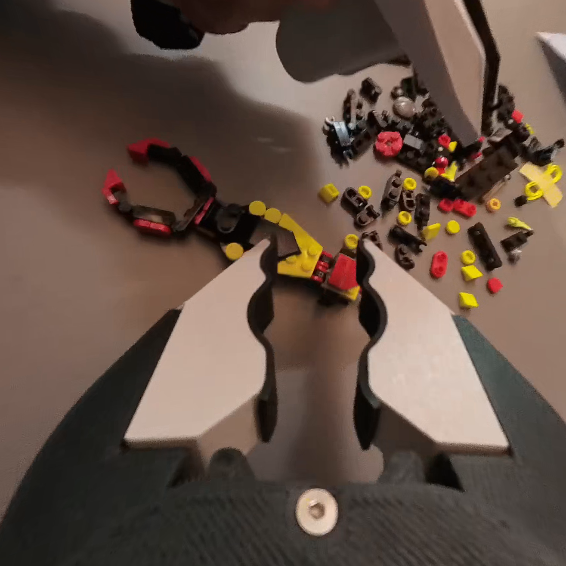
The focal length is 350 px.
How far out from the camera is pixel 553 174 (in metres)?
0.222

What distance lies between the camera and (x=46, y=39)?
183 millimetres

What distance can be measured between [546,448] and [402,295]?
1.90 inches

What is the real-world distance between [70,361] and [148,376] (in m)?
0.092

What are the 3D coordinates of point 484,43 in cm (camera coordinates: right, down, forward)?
(6.6, -7.8, 10.4)

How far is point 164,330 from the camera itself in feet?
0.299

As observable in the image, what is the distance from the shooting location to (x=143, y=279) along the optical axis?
0.163m

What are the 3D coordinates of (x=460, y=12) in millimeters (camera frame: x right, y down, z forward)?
(50, -76, 90)

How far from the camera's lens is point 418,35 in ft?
0.304

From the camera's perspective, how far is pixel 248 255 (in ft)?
0.391

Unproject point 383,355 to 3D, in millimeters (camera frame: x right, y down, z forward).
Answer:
(24, 17, 79)

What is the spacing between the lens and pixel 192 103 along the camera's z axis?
0.189m

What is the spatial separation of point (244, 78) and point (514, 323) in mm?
210

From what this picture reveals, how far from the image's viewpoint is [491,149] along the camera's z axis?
0.698 feet

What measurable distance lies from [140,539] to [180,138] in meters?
0.175

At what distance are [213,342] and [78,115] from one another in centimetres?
15.5

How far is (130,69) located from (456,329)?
0.203 meters

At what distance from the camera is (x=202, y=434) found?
66 millimetres
